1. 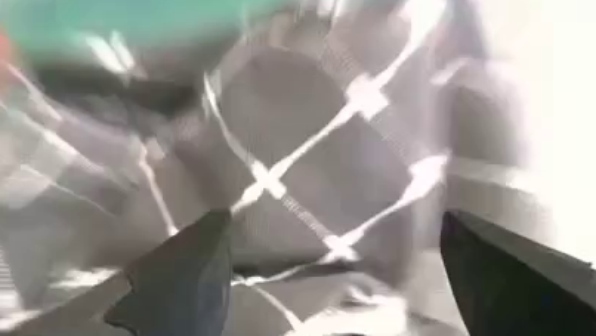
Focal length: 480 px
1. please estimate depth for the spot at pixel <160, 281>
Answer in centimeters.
7.0 cm
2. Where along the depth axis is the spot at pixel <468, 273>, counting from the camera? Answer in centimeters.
9.5 cm
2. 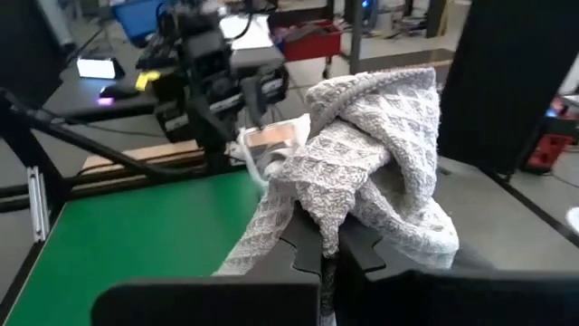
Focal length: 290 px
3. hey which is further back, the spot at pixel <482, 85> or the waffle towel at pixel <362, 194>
The spot at pixel <482, 85>
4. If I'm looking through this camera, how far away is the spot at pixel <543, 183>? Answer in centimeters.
188.3 cm
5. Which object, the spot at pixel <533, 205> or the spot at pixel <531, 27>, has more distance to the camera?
The spot at pixel <533, 205>
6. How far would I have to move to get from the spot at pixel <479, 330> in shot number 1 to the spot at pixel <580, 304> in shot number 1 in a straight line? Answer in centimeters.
3.0 cm
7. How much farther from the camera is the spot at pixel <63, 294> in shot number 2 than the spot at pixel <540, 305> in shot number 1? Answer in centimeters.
42.5 cm
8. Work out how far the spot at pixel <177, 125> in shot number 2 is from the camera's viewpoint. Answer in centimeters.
42.6 cm
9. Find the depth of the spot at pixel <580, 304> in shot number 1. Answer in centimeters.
6.5 cm
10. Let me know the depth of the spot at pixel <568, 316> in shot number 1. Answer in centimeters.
6.6 cm
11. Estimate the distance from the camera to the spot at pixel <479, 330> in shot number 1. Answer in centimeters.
9.2 cm
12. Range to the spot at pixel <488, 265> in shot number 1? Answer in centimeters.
8.7 cm
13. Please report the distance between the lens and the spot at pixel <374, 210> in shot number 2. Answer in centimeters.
9.4 cm
